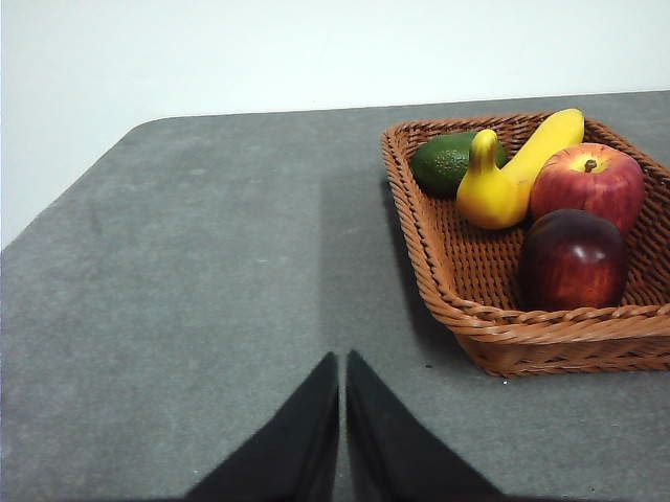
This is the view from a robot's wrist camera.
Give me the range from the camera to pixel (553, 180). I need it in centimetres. About 32.1 cm.
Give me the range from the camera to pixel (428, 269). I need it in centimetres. About 24.9 cm.
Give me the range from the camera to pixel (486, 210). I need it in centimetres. About 32.9 cm.
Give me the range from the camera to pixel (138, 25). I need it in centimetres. About 63.4 cm.
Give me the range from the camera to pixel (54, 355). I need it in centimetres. About 29.6 cm.
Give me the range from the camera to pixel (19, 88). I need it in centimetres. About 66.5 cm.
